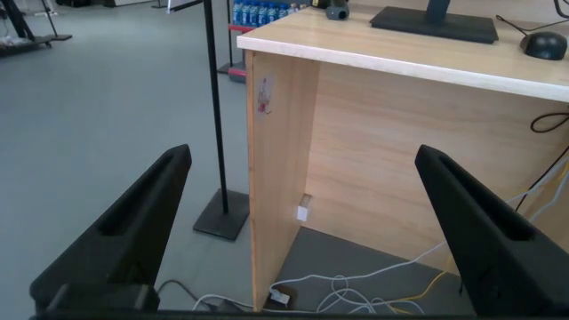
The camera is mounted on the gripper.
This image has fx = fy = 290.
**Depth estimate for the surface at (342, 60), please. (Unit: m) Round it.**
Maybe 0.43 m.

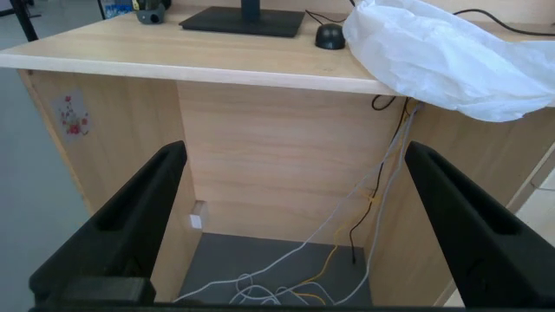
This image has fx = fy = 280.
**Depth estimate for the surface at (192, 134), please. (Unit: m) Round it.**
Maybe 0.98 m.

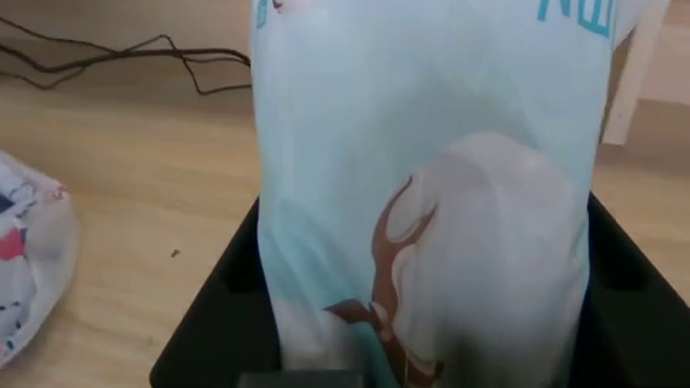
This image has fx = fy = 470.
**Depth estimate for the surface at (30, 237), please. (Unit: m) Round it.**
Maybe 0.29 m.

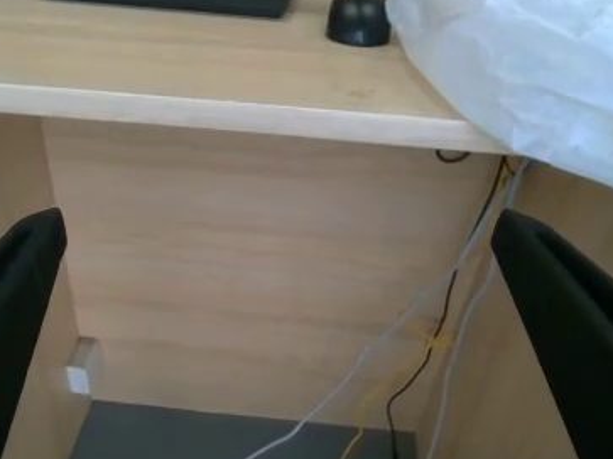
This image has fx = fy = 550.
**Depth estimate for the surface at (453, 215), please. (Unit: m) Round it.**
Maybe 0.90 m.

